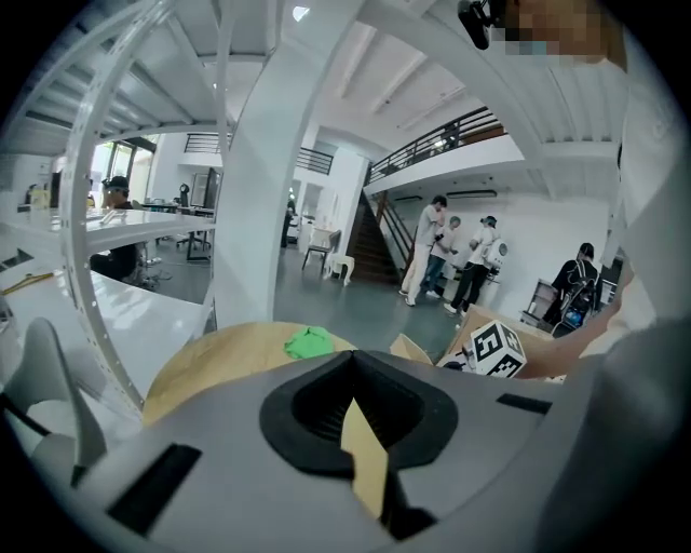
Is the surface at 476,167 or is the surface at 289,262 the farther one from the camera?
The surface at 289,262

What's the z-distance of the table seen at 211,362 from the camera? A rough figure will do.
0.3 meters

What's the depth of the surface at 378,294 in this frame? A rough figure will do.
2.5 meters

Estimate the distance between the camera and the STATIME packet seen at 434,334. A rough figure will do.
Not visible

